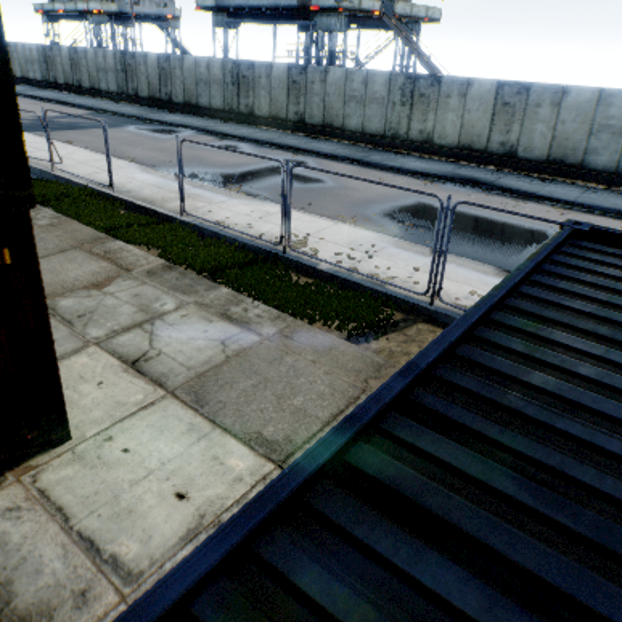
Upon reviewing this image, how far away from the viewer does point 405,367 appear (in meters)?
2.87

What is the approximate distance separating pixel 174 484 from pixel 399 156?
19735 millimetres

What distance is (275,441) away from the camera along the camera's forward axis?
662 cm

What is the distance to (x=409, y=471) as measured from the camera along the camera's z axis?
2355 millimetres

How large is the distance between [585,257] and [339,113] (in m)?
22.4

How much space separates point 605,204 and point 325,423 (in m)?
14.9

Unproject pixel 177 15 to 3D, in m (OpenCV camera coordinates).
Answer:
(-14.85, -32.83, 54.27)

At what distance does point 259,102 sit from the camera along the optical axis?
27.9 metres

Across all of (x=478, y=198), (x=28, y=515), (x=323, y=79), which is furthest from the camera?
(x=323, y=79)

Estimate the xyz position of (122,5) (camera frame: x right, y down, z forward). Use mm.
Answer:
(-18559, -30095, 47946)

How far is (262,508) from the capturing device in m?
2.00

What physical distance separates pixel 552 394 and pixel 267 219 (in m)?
12.0

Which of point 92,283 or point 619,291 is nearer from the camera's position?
point 619,291

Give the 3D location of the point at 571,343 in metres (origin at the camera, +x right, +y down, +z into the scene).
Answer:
(1.68, 0.20, 3.42)

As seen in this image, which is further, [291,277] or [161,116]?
[161,116]

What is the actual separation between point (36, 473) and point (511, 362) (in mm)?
5380

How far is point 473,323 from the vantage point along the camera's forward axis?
3.40 meters

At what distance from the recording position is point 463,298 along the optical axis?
413 inches

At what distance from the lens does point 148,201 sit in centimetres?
1511

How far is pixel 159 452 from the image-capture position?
6330 mm

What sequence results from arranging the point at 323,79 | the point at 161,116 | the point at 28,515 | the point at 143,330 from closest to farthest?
the point at 28,515
the point at 143,330
the point at 323,79
the point at 161,116

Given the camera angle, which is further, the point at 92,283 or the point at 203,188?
the point at 203,188

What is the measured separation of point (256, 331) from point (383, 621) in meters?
7.26
